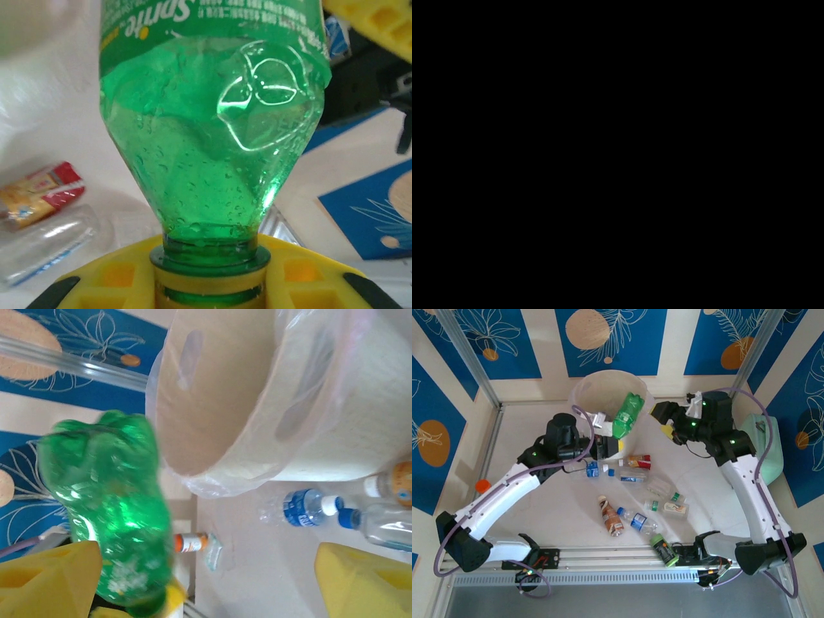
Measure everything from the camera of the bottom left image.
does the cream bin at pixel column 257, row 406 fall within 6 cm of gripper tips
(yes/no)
No
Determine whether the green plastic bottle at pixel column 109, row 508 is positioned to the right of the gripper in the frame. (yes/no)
No
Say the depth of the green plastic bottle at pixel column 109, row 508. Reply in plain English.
The distance between the lens and the green plastic bottle at pixel column 109, row 508 is 13.2 cm.
